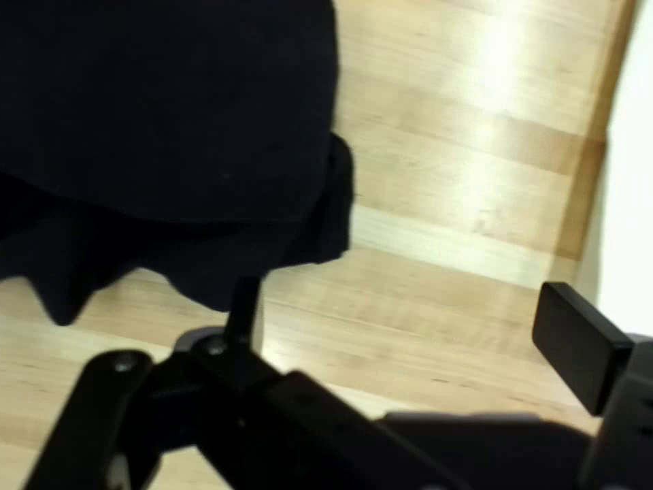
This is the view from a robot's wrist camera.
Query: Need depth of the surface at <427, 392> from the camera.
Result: about 36.8cm
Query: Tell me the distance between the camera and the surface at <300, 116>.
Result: about 24.7cm
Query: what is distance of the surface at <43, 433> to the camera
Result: about 35.9cm
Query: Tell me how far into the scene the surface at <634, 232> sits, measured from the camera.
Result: about 34.4cm
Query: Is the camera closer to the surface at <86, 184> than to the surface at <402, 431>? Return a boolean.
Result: false
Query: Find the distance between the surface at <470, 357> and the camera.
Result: about 36.3cm
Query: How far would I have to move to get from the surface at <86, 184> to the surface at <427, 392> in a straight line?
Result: about 26.8cm
